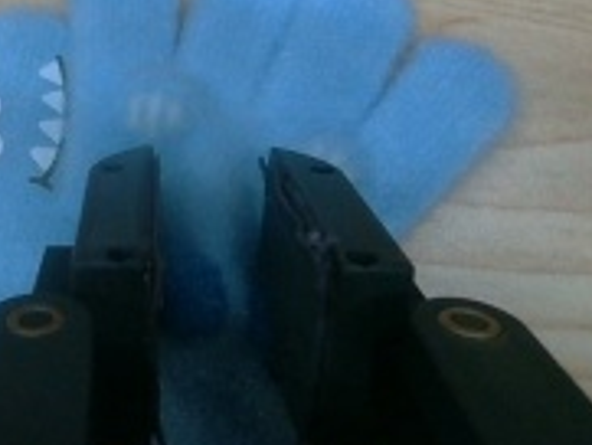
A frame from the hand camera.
Of the spot at pixel 184,233 and the spot at pixel 410,211, which one is farther from the camera?
Answer: spot at pixel 410,211
Can you measure the spot at pixel 289,338 to the spot at pixel 361,188 in centimetres? Number only.
Answer: 3.8
Estimate the distance that separates the spot at pixel 312,47 and the spot at pixel 184,161. Report lengths in centimetres. Number only.
Answer: 3.1
Depth-wise, the spot at pixel 289,338 or the spot at pixel 361,188: which comes first?
Answer: spot at pixel 289,338
What distance is the spot at pixel 184,161 from the camera at in centimetres? Number only.
Answer: 9.6
camera to the spot at pixel 312,47 distance pls
Report lengths in centimetres. Number only.
Answer: 11.3
Tell me the distance between the camera and the spot at pixel 338,21. Report lengths in centimetres. Number only.
Answer: 12.3
